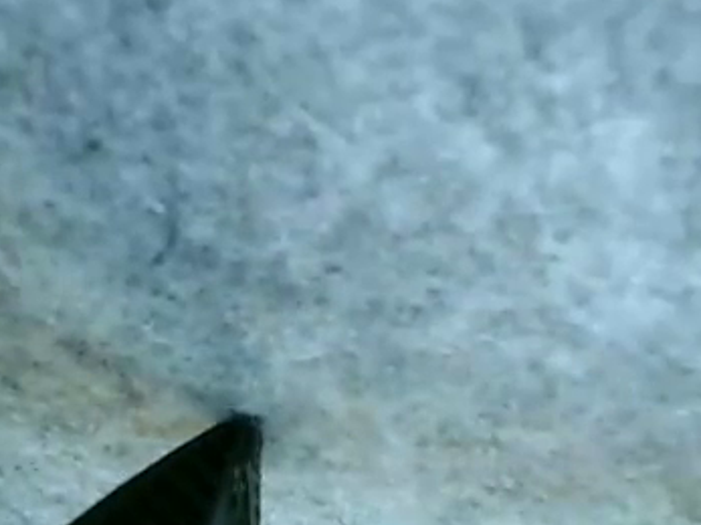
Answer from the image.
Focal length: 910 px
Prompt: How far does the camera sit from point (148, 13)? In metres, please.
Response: Roughly 0.083 metres.

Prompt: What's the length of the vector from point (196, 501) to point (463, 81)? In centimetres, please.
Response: Roughly 5.8 centimetres.

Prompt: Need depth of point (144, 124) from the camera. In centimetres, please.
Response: Roughly 8.6 centimetres.

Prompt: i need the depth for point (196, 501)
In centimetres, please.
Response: Roughly 10.7 centimetres.

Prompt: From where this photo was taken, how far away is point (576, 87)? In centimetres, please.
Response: Roughly 8.1 centimetres.

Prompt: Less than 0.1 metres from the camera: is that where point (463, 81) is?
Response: Yes.

